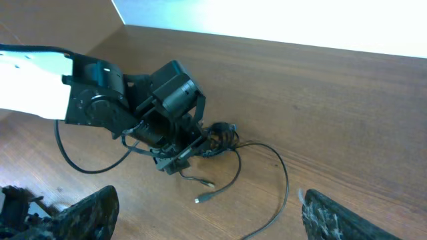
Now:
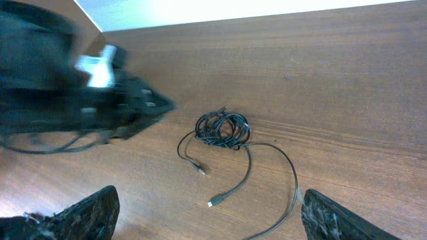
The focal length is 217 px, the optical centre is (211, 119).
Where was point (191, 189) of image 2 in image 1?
[186, 195]
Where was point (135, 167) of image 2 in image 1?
[133, 162]
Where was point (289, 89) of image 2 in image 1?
[298, 118]
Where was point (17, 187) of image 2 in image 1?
[10, 158]
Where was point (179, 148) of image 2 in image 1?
hidden
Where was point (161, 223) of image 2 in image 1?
[149, 224]
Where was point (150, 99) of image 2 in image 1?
moved
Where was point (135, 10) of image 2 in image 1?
[162, 11]
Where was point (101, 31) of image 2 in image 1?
[124, 23]
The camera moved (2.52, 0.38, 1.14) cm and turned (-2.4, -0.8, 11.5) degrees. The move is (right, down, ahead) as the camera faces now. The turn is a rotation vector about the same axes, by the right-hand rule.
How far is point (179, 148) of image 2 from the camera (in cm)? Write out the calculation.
Same point in image 1: hidden, so can't triangulate
Estimated depth: about 51.0 cm
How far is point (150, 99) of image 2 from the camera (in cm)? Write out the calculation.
Same point in image 1: it moved, so can't triangulate
Estimated depth: about 29.7 cm
